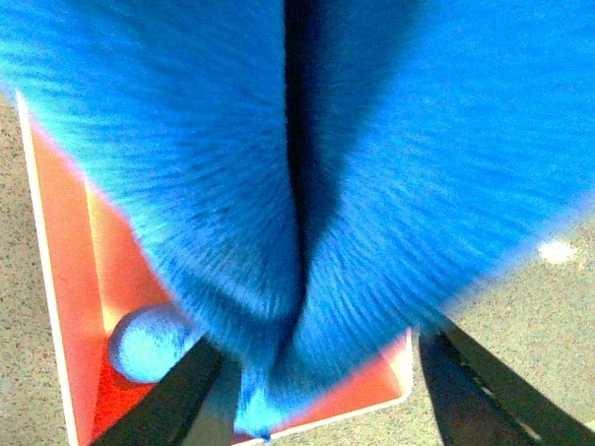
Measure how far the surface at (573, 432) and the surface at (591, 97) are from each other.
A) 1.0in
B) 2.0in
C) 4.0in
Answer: B
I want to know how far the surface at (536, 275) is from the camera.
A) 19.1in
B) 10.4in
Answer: A
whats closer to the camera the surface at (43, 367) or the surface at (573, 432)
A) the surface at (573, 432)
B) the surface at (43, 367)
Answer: A
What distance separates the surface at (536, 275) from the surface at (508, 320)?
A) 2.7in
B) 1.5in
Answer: A
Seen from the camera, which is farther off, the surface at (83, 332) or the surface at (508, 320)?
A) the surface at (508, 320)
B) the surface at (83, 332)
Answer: A
